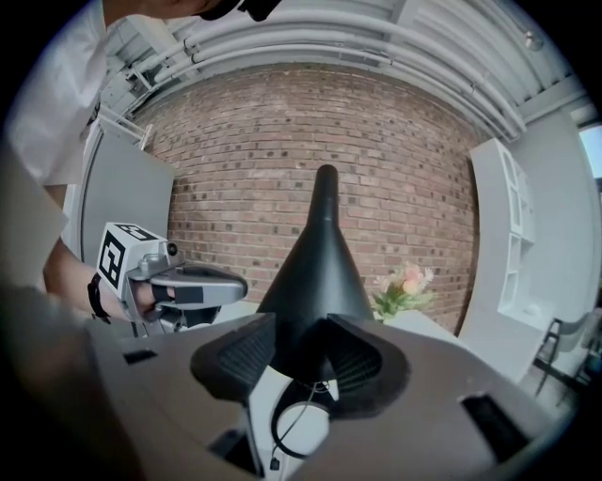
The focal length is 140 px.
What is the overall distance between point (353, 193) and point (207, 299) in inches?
29.30

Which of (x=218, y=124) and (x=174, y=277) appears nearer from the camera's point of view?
(x=174, y=277)

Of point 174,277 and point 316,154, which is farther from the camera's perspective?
point 316,154

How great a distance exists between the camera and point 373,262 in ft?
2.30

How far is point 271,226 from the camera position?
711 mm

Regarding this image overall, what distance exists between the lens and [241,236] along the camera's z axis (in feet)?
2.35

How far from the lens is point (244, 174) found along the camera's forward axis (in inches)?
27.78

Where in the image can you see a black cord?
(275,463)

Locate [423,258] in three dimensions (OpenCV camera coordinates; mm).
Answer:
(724, 106, 694)

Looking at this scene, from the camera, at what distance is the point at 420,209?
2.259ft

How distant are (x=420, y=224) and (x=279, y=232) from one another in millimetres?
811

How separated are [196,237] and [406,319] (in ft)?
4.11

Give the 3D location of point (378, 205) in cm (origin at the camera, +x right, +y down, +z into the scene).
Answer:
(40.7, -19.2, 69.5)

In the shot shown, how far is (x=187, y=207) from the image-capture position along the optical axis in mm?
720

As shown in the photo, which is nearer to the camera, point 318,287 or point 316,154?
point 318,287

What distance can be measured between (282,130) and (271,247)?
26.59 inches

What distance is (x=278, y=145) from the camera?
696mm

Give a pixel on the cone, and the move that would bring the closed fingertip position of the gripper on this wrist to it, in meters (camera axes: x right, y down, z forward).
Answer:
[321,272], offset (0.024, -0.024, 0.021)

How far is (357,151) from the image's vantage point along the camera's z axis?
68.9cm
